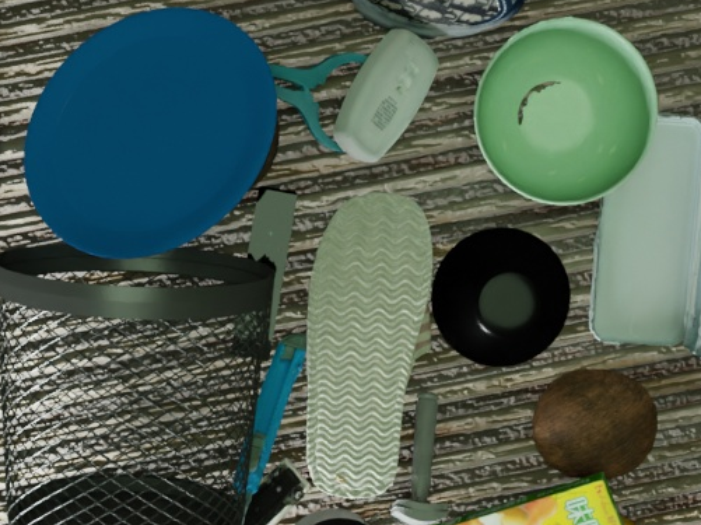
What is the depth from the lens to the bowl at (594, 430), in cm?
114.3
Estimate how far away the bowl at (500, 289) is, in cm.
111.0
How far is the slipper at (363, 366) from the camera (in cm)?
111.1
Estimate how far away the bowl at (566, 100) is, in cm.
107.7
